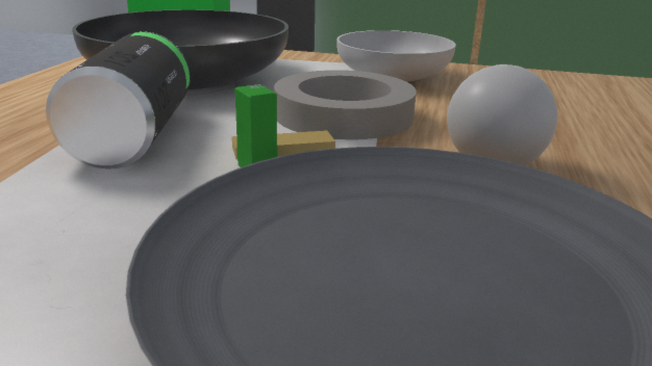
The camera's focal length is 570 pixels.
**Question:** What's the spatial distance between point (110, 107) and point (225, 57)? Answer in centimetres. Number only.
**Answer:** 16

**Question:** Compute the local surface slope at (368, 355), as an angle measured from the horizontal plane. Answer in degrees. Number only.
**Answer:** 0

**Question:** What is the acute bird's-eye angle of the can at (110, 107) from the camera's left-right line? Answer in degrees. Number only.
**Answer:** 89

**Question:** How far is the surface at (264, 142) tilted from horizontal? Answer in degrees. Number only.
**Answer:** 90

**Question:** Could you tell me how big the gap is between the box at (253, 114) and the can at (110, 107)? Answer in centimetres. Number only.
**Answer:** 5

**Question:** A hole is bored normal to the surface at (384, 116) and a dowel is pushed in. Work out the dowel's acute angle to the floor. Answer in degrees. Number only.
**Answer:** 0

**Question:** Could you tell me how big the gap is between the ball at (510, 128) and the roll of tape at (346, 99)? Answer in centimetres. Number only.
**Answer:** 5

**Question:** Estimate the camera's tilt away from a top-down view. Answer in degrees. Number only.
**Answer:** 65

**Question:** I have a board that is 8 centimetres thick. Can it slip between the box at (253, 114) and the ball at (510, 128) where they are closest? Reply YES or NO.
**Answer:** YES.

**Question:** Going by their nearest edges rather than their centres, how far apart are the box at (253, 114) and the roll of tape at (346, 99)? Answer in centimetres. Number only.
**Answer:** 6

